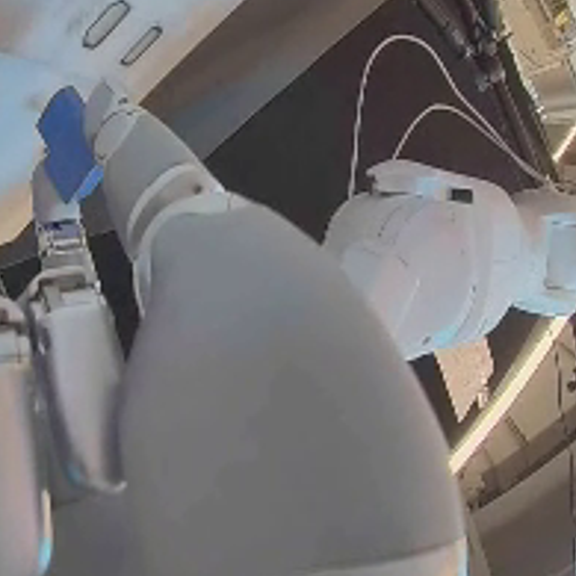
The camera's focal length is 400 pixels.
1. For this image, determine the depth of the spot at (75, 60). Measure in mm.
139 millimetres.
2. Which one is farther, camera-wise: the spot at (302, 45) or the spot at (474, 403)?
The spot at (474, 403).
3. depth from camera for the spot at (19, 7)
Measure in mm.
91 millimetres.
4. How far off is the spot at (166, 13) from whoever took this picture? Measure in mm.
167 millimetres.
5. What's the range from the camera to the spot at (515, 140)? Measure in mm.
672 millimetres.
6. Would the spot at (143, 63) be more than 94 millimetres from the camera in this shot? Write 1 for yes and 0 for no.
1
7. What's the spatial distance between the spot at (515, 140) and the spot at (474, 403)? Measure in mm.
795 millimetres.
